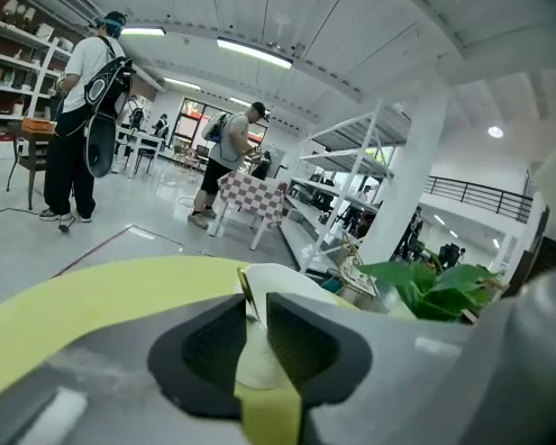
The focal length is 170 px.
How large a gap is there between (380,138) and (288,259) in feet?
5.975

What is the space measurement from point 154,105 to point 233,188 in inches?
183.74

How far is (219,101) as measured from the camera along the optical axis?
12.040ft

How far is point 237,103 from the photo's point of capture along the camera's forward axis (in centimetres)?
377.5

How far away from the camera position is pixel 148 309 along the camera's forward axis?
0.483 ft

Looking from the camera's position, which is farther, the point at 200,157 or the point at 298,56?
the point at 200,157

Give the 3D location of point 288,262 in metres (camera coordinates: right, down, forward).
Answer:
(0.129, 0.490, 2.088)

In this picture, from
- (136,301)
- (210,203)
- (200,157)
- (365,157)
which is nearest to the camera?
(136,301)

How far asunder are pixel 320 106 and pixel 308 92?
0.511m

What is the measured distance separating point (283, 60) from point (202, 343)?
2750 millimetres

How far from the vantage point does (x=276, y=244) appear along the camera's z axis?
242.8 centimetres

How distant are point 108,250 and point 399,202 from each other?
2.432m

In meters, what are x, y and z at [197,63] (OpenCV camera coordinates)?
(-1.732, -3.670, 2.636)

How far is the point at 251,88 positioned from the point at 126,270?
15.082 feet

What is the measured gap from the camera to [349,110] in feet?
9.469

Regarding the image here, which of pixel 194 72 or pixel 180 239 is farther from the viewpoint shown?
pixel 194 72

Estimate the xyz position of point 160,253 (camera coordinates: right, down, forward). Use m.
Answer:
(-0.936, 0.271, 1.163)

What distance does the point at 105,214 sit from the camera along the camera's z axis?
1116mm

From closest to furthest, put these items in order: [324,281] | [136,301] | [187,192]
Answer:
[136,301] → [324,281] → [187,192]

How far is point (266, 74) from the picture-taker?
2664mm

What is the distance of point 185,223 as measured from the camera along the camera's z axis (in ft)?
5.894

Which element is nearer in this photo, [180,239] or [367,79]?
[180,239]

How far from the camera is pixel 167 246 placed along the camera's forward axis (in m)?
1.286
